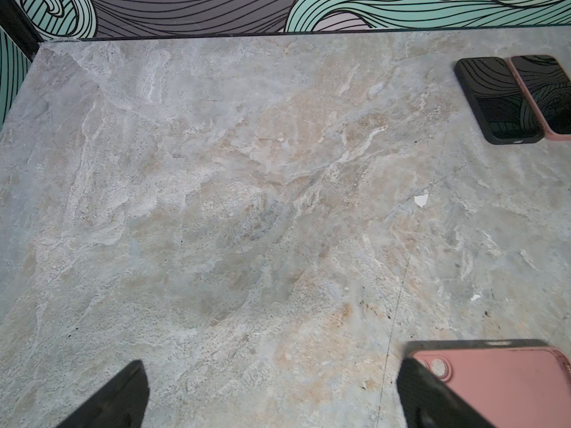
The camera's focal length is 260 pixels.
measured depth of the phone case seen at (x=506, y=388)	24.5 cm.
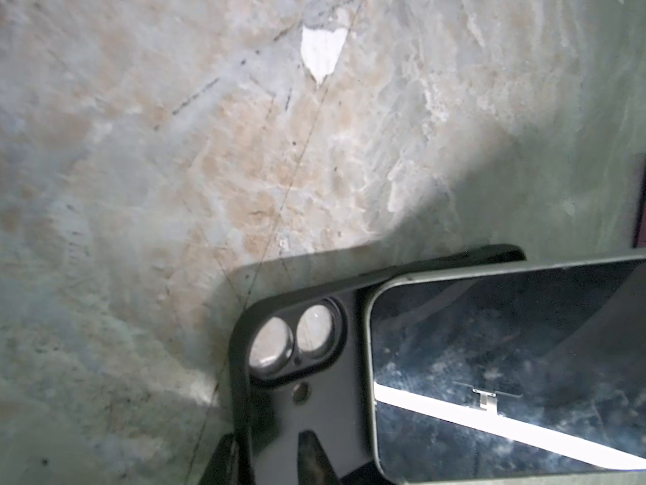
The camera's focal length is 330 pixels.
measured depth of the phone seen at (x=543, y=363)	12.2 cm.
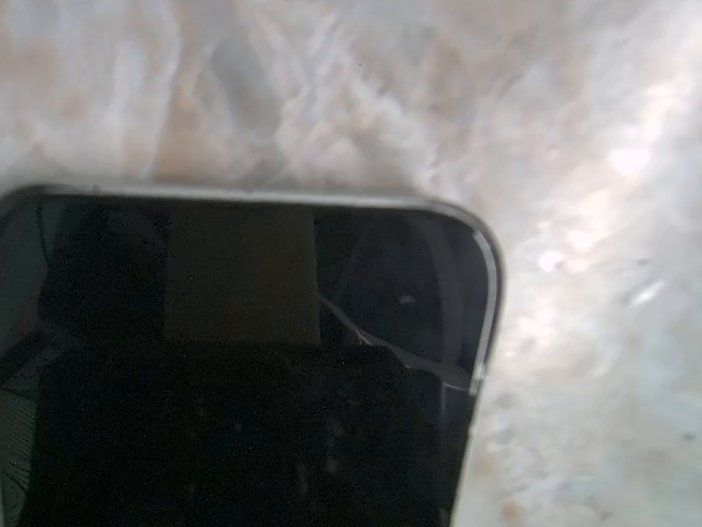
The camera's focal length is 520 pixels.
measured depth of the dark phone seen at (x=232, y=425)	7.3 cm.
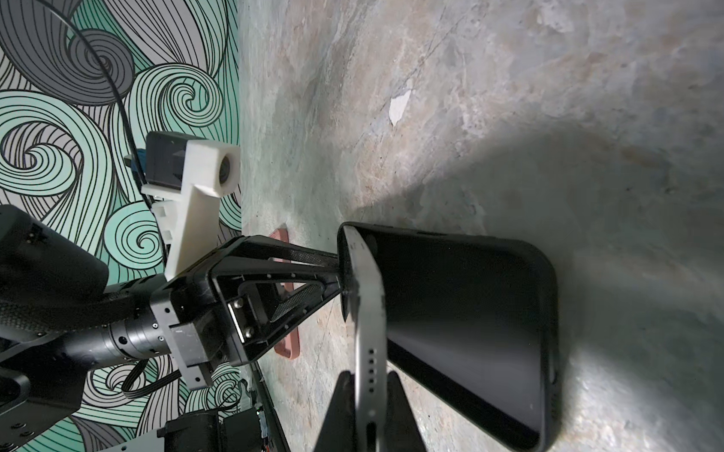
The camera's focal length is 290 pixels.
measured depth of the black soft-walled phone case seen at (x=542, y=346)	9.8 cm.
